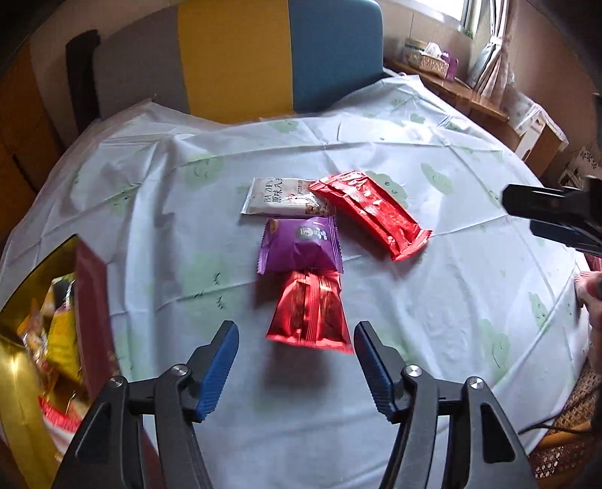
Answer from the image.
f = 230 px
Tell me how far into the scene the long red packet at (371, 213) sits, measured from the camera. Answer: About 198 millimeters.
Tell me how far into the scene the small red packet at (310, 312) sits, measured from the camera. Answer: About 143 millimeters.
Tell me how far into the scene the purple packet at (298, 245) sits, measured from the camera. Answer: About 164 millimeters.
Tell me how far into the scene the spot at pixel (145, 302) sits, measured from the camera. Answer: About 167 millimeters.
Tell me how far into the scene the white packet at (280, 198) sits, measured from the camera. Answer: About 209 millimeters.
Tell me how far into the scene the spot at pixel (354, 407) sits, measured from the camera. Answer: About 133 millimeters.
